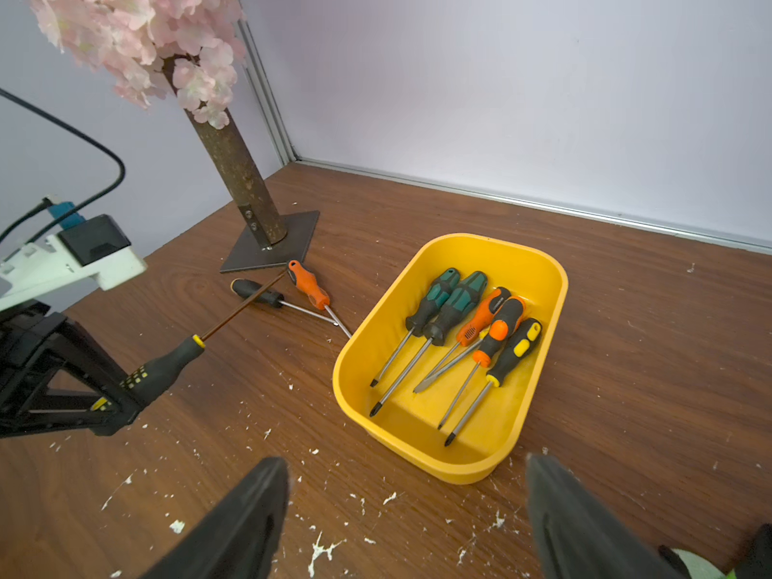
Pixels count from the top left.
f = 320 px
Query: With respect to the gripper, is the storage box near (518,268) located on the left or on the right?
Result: Right.
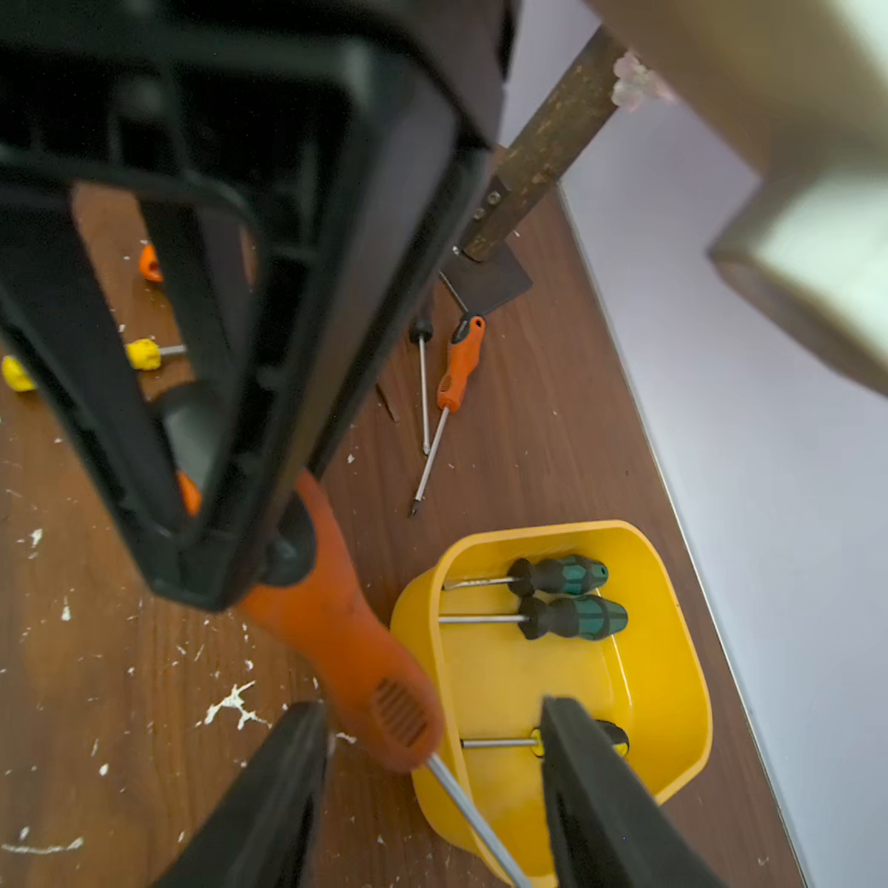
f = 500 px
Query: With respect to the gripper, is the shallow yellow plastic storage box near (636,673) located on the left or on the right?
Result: Right.
